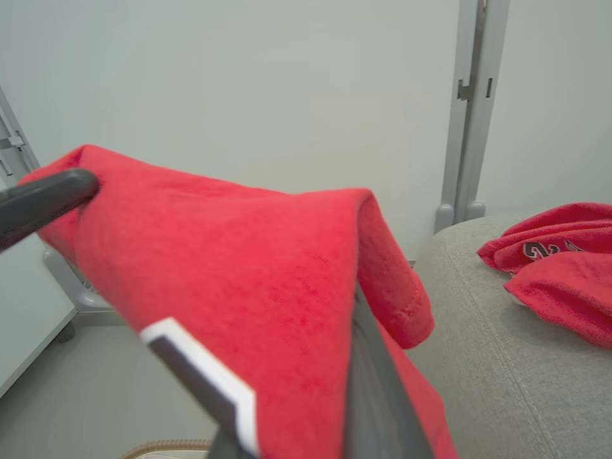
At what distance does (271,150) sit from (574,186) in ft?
2.303

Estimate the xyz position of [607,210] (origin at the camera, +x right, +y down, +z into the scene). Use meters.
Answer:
(0.269, -0.017, 0.268)

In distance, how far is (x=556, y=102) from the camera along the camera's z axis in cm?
62.7

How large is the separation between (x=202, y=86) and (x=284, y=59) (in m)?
0.182

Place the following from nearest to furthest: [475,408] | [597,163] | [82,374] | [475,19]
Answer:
[475,408], [475,19], [597,163], [82,374]

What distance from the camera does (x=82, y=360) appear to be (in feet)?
2.624

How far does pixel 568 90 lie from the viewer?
613 millimetres

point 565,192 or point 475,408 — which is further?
point 565,192

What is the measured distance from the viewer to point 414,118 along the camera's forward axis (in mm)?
676

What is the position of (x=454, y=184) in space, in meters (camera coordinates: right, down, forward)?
(0.345, -0.105, 0.733)

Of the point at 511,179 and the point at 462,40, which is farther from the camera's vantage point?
the point at 511,179

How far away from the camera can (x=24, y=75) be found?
694 mm

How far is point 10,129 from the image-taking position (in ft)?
2.403

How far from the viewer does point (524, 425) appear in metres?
0.225

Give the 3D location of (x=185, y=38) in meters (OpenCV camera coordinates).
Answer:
(-0.236, -0.373, 0.634)

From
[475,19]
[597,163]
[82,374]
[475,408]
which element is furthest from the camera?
[82,374]

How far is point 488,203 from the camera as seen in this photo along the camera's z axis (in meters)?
0.749

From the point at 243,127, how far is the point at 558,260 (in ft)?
2.080

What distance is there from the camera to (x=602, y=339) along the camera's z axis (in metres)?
0.226

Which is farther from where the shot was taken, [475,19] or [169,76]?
[169,76]

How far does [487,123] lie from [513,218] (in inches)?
12.40

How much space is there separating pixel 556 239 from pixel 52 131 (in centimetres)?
100.5

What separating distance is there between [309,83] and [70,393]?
0.897m
